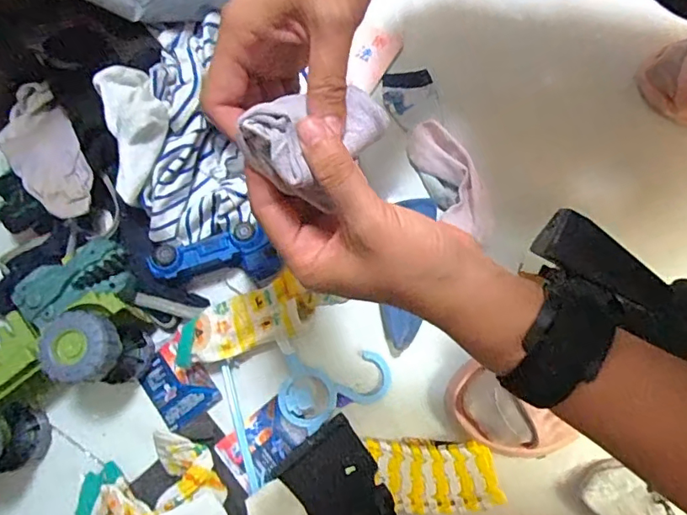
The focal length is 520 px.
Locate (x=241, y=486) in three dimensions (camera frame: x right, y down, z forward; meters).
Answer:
(-0.096, 0.215, 0.485)

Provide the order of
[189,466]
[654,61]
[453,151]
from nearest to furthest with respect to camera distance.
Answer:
[189,466], [453,151], [654,61]

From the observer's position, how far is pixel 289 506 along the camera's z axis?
1.542ft

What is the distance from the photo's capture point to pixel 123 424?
500mm

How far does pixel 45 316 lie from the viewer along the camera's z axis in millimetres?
450

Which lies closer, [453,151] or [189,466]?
[189,466]

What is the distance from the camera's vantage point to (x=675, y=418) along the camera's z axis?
0.25m

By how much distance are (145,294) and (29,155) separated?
18.7cm

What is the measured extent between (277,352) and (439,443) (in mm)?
181

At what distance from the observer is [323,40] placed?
0.817ft

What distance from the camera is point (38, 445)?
491 millimetres

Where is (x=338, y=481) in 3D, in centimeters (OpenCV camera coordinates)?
(-0.4, 20.7, 47.6)

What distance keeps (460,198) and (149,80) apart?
1.111ft

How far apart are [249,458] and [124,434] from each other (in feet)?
0.41

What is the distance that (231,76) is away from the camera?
261 millimetres

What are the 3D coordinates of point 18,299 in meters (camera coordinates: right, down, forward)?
(-0.288, 0.037, 0.457)

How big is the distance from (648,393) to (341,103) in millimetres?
212

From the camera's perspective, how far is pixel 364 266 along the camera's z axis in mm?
256

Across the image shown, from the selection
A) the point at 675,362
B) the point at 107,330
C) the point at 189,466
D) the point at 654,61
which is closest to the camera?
the point at 675,362

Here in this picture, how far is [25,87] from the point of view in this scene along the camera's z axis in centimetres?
55.2

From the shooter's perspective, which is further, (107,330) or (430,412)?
(430,412)

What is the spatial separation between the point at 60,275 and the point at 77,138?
0.470ft
